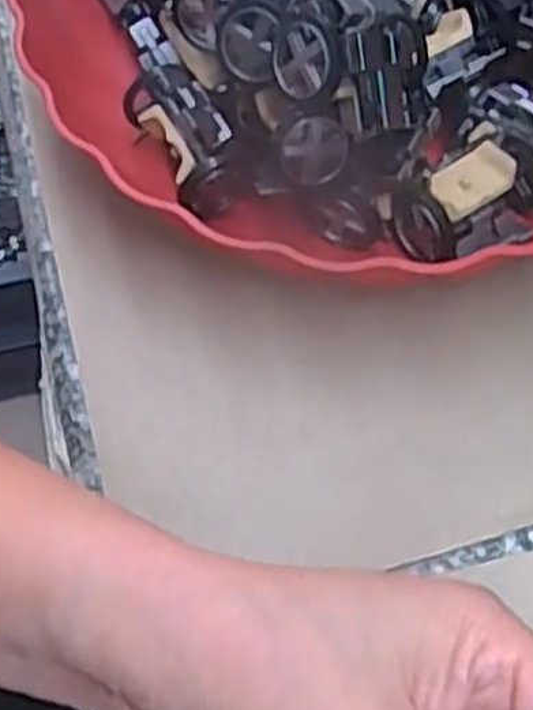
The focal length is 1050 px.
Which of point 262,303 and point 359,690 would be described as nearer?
point 359,690

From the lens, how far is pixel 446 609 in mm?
238

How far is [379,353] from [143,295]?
3.32 inches

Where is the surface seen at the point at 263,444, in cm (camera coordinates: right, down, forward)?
(-0.1, 2.8, 33.2)

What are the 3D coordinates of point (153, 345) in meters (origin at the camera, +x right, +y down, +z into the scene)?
(-0.038, -0.003, 0.352)

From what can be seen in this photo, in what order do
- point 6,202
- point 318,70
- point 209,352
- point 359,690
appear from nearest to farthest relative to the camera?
1. point 359,690
2. point 318,70
3. point 209,352
4. point 6,202

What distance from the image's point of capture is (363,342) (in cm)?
33.8

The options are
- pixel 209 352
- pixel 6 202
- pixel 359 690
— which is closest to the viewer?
pixel 359 690

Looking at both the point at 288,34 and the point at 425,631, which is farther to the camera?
the point at 288,34

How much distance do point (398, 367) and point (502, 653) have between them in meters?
0.118

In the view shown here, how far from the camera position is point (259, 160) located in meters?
0.341

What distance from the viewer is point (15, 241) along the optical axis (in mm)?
1047

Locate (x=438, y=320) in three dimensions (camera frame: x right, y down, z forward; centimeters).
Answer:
(5.6, -1.1, 33.7)

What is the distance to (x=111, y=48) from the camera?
16.13 inches

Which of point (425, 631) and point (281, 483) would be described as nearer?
point (425, 631)

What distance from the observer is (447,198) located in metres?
0.343

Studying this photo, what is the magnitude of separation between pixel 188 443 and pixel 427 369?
0.079m

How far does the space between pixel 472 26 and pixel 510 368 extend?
0.129 metres

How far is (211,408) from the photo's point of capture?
1.116 feet

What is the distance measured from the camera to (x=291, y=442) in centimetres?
33.0

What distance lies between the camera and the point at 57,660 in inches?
10.07

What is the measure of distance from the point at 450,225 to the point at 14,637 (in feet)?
0.614
